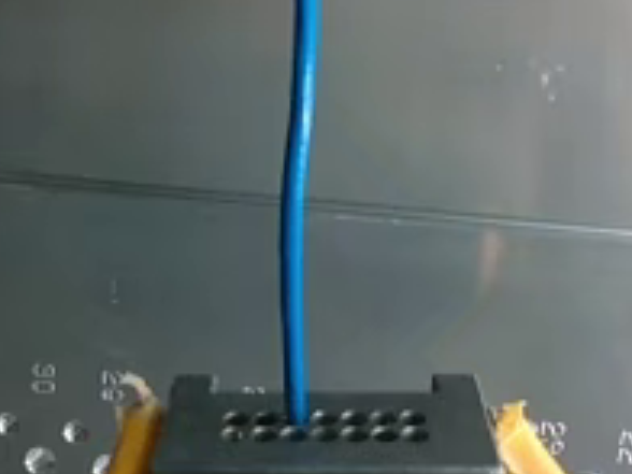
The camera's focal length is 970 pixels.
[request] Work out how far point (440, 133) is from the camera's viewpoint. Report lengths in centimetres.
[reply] Somewhere near 24.5cm.
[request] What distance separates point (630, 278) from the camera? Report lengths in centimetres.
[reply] Estimated at 24.4cm.
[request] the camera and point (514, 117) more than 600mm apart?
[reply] No.
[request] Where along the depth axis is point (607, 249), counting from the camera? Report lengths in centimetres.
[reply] Maybe 24.3cm.
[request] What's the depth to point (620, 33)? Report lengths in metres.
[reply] 0.235m.
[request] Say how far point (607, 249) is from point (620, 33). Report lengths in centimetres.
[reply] Best guess: 5.2cm.
